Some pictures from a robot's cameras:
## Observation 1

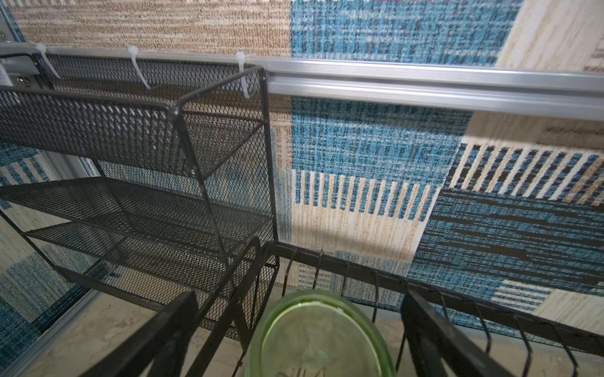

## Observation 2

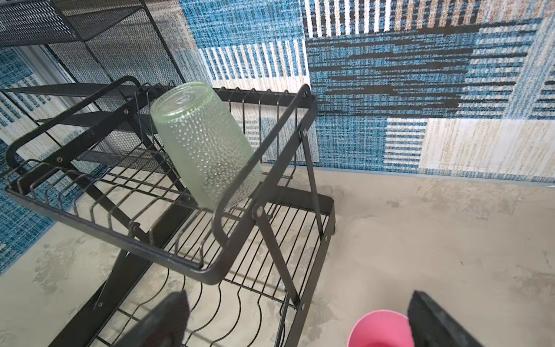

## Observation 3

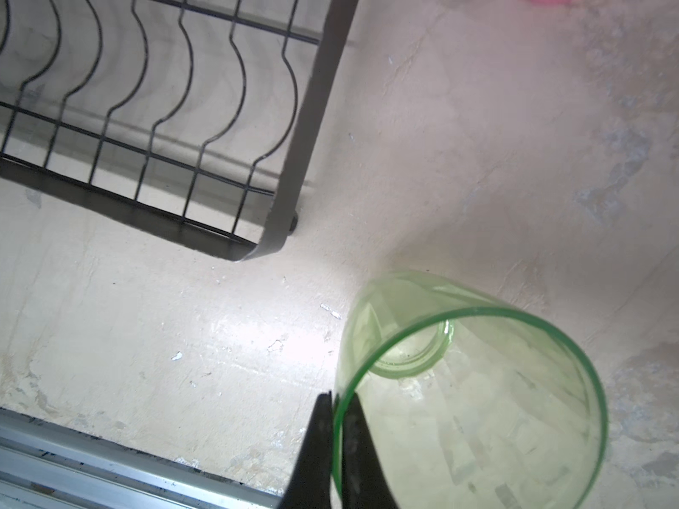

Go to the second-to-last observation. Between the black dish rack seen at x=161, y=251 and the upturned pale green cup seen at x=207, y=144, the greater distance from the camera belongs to the upturned pale green cup.
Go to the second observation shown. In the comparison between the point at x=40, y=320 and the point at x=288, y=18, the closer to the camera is the point at x=288, y=18.
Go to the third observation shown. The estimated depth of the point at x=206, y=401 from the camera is 22.6cm.
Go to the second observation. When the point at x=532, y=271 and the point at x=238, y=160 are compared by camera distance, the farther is the point at x=532, y=271.
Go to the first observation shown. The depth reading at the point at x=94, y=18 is 26.9cm.
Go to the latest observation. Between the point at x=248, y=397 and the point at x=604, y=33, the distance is 33.4cm.
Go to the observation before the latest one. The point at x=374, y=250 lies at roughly 39.5cm from the camera.
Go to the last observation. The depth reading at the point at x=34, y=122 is 21.7cm.
